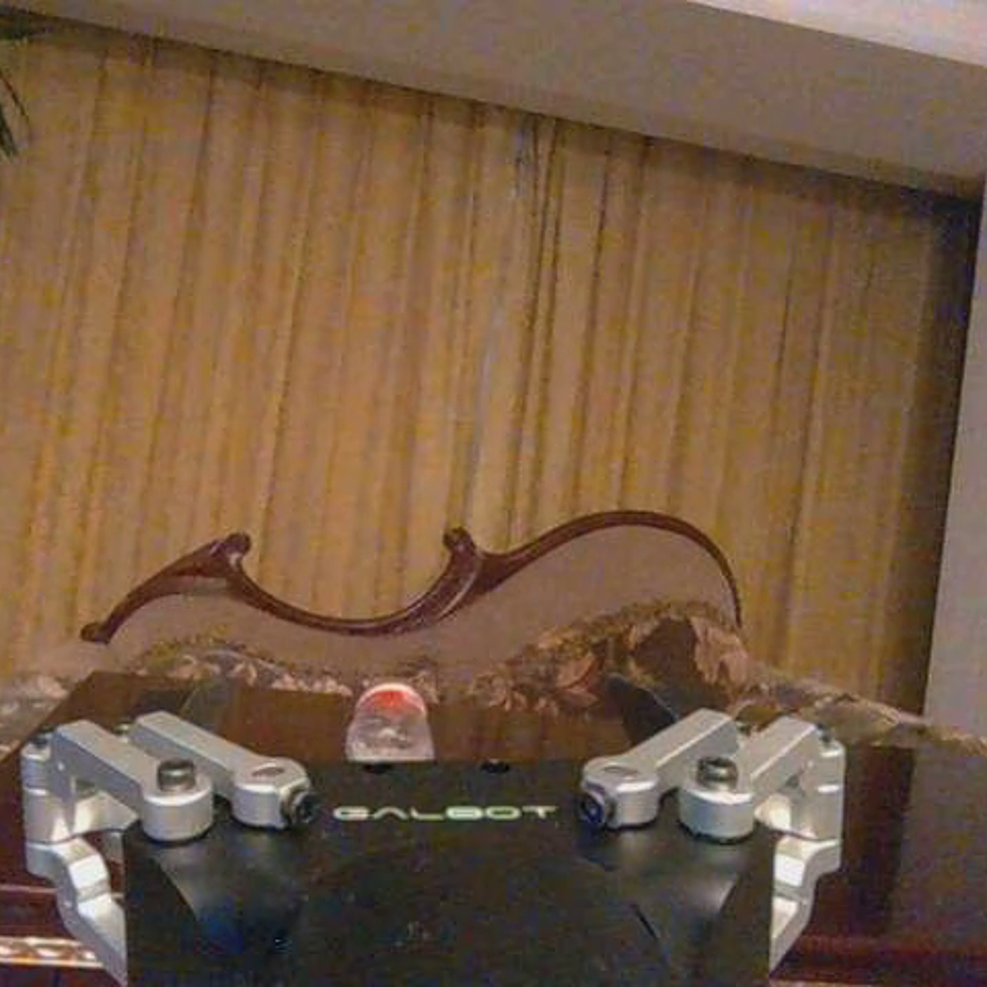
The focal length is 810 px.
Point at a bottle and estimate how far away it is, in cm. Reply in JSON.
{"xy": [389, 720], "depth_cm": 61.9}
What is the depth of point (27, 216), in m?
2.422
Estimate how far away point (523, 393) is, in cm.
264.6
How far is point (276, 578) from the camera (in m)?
2.549
